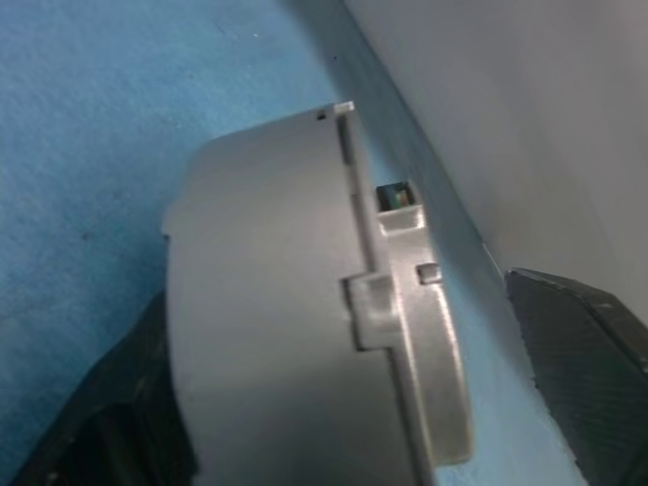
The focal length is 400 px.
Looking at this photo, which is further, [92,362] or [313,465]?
[92,362]

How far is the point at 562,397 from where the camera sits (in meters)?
0.08

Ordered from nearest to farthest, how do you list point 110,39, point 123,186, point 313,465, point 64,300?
point 313,465
point 64,300
point 123,186
point 110,39

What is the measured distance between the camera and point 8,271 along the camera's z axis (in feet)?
0.28

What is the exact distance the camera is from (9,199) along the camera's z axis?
9.0 cm

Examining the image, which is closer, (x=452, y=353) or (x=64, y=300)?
(x=452, y=353)

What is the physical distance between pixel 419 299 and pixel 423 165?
15.86 inches

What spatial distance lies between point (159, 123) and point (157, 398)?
111 mm

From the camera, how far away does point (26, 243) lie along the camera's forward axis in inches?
3.52

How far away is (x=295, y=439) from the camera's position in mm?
58

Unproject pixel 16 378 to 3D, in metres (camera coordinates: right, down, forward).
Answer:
(-0.063, 0.027, 0.081)

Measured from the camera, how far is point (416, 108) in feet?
1.52

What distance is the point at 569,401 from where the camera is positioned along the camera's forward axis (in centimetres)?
7.7

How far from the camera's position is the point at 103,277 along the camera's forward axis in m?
0.10

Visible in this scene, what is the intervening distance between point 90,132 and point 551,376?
0.448 ft

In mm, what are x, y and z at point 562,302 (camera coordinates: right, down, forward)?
(48, 11, 79)

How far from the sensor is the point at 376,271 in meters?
0.06

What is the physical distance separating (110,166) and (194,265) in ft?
0.24

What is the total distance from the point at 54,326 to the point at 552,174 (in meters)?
0.51

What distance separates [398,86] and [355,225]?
1.434 ft

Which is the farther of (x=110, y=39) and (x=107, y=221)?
(x=110, y=39)

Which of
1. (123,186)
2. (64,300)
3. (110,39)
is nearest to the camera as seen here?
(64,300)

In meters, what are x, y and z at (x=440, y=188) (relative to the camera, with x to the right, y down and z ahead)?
(0.139, -0.068, 0.470)
